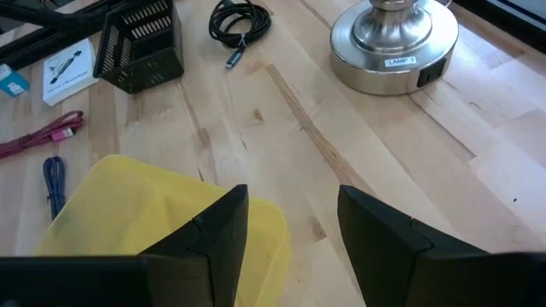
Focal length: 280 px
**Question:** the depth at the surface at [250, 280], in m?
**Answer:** 0.228

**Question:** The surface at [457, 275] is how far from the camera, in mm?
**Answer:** 48

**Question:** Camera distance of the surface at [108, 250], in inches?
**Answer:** 10.7

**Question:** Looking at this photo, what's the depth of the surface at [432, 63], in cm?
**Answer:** 25.9

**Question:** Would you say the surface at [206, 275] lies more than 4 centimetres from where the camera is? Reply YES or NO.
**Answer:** YES

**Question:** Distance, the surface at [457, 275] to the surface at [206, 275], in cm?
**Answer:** 4.7

